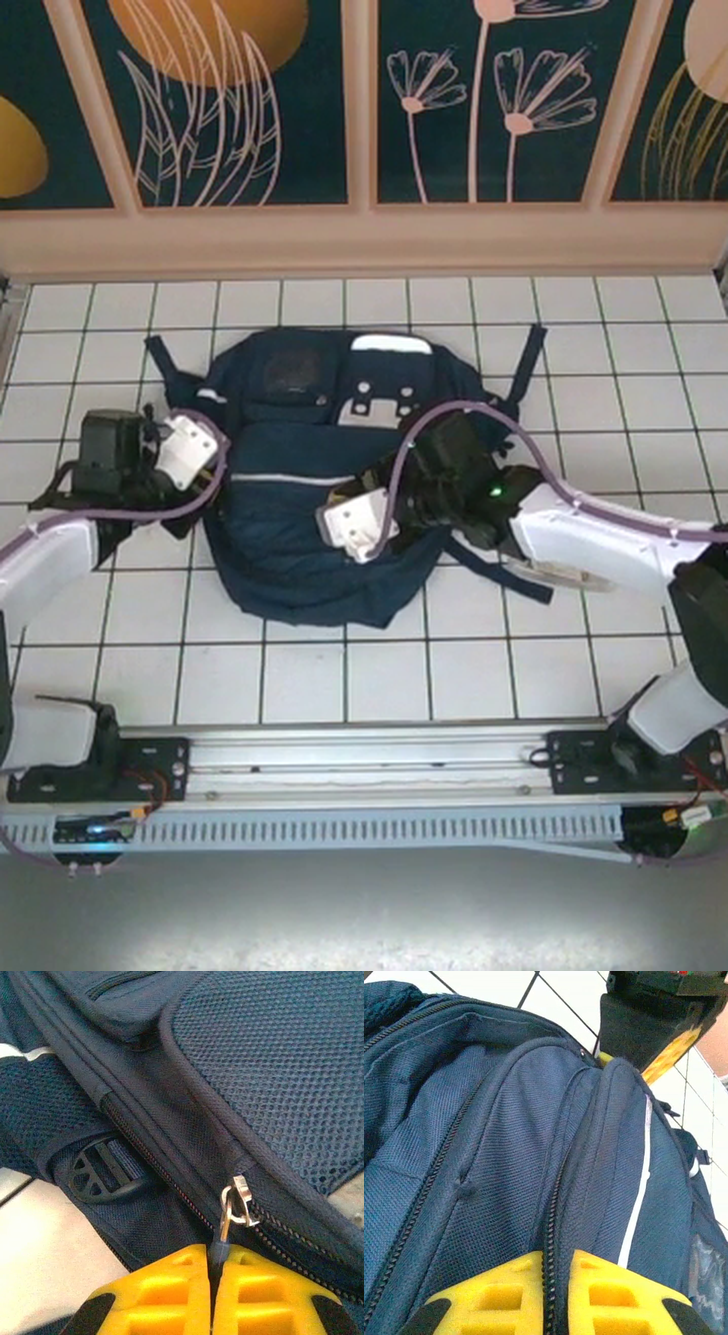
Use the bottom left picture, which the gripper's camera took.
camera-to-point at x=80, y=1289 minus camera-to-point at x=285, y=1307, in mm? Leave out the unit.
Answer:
112
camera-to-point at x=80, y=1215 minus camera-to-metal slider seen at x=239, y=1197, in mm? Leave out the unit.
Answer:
105
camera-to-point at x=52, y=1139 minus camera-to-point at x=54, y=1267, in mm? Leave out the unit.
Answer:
-37
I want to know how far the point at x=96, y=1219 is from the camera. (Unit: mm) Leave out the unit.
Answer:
133
